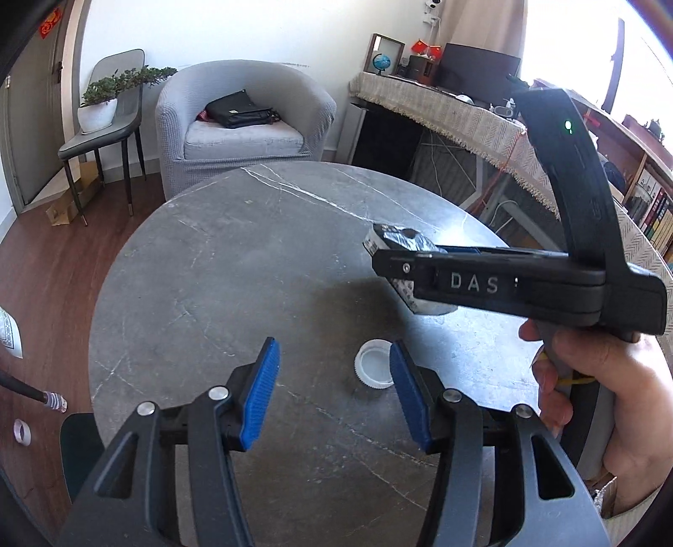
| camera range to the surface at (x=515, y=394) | 6 in |
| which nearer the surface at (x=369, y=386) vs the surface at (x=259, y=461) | the surface at (x=259, y=461) |
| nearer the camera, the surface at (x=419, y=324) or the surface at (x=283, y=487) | the surface at (x=283, y=487) |
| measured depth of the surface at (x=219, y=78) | 36 in |
